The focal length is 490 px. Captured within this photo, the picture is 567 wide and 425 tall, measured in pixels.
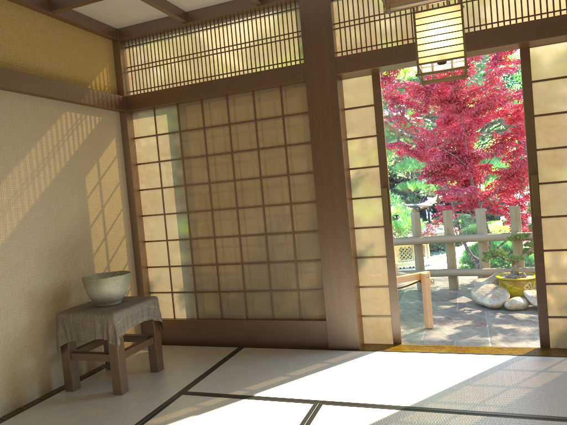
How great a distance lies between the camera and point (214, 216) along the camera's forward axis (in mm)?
4472

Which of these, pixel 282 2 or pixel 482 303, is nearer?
pixel 282 2

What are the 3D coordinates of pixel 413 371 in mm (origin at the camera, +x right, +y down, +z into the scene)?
(904, 1109, 3420)

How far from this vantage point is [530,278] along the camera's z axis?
17.6 feet

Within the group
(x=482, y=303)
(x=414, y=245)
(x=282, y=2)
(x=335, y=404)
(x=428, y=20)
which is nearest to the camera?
(x=428, y=20)

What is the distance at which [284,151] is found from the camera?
4.19m

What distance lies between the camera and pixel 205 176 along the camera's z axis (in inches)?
176

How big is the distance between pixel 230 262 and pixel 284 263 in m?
0.53

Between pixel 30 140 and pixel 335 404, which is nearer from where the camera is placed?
pixel 335 404

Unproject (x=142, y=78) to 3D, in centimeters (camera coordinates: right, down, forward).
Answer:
(-134, -127, 464)

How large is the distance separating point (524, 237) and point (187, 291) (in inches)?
147

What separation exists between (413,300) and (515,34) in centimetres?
341

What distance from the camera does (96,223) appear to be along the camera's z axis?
14.0 feet

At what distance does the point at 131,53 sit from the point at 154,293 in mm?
2297

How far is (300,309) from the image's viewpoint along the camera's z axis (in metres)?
4.24

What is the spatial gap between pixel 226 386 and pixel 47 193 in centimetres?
200

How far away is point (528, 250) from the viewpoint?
18.1 ft

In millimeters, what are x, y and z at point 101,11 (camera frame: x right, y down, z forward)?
(-1546, -1706, 4173)

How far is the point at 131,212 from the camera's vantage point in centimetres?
468

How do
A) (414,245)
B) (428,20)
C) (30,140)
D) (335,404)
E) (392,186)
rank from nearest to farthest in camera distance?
(428,20), (335,404), (30,140), (414,245), (392,186)

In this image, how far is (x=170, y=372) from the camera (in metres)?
3.85

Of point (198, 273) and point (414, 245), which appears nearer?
point (198, 273)

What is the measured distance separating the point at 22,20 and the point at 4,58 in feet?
1.23
